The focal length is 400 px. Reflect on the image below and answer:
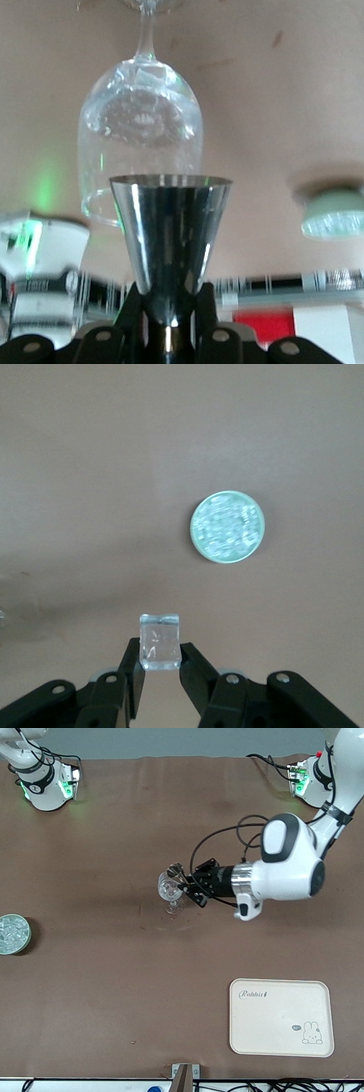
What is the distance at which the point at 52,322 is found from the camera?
761 millimetres

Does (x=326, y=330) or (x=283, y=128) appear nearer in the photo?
(x=283, y=128)

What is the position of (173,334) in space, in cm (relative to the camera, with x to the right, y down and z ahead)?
(-0.3, 5.3, 14.3)

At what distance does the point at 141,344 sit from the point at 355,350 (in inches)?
81.40

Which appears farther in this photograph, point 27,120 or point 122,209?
point 27,120

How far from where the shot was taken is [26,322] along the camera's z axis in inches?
29.55

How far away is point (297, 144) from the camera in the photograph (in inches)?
21.58

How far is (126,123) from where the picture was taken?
0.788 ft

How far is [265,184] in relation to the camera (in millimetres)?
672

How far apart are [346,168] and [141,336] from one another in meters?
0.55

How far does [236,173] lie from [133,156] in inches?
15.99

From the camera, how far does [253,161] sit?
23.45 inches

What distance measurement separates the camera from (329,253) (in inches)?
43.01

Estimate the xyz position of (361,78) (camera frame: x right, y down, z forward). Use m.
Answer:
(0.191, -0.110, 0.417)

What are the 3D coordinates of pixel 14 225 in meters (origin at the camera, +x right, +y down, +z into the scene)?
(-0.331, 0.087, 0.809)

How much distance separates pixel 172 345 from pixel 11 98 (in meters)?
0.40

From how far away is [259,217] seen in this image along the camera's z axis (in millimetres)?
815

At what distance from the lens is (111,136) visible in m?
0.24

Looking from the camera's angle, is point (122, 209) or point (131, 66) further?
point (131, 66)

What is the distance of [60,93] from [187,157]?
253 millimetres

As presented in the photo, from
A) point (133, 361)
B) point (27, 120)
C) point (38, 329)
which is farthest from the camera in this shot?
point (38, 329)

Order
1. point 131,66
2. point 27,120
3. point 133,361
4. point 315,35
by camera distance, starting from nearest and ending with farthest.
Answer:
point 133,361, point 131,66, point 315,35, point 27,120

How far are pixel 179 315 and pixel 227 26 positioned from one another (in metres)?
0.29
